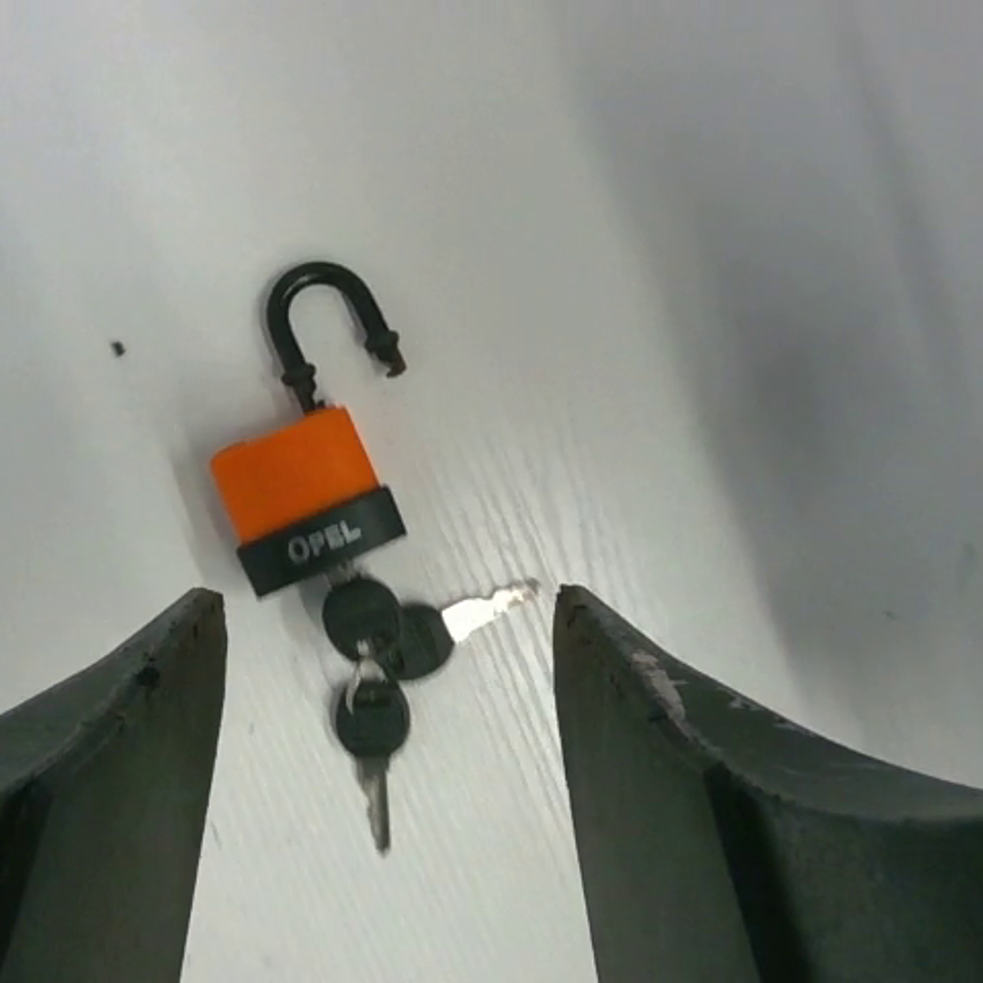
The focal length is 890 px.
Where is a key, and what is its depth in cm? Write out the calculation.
Pixel: (371, 711)
Opposite edges: (371, 678), (371, 830)
Apparent size = 830 - 678 = 152 px
Physical size ≈ 4.8 cm
Depth = focal length · physical size / apparent size = 890 · 4.8 / 152 = 28.1 cm
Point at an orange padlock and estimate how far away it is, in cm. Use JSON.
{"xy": [306, 496], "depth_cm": 24.0}
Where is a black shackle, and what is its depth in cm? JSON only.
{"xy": [312, 275], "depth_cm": 25.6}
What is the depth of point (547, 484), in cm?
27.2
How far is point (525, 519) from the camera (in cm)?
27.1
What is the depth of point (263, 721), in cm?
26.4
